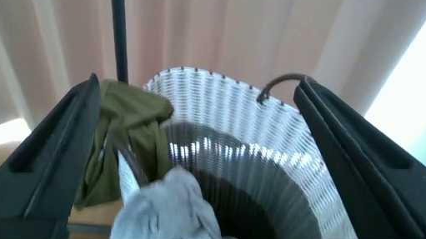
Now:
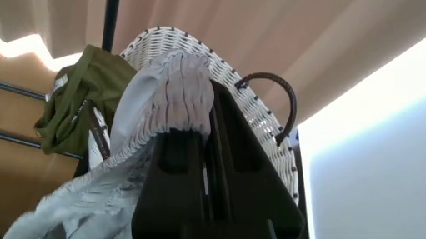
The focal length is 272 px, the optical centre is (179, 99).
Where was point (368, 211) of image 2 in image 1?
out of view
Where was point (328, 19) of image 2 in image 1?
[329, 25]
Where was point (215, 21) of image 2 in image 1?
[225, 63]
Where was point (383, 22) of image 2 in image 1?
[382, 10]
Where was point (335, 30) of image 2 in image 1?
[340, 33]
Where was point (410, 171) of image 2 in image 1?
out of view
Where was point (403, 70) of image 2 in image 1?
out of view
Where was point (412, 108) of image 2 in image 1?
out of view
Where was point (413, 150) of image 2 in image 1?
out of view
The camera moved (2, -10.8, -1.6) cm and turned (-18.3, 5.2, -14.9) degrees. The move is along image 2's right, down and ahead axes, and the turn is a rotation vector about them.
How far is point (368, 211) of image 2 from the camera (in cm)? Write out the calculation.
Match in image 1: out of view, so can't triangulate
Depth by eye ~ 68.1 cm
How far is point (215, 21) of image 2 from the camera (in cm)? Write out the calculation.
Match in image 1: (225, 63)
Lens distortion: small
Without the rotation = (225, 63) rotated by (18.3, -5.2, 14.9) degrees = (223, -19)
Parallax in y = -19 - 21 = -40 px
Pixels from centre = -19 - 99 = -118 px
Depth = (focal length * move down - pixels from centre * move ahead) / parallax = (272 * (-10.8) - (-118) * (-1.6)) / (-40) = (-2937.6 - 188.8) / (-40) = -3126.4 / (-40) = 78.2 cm
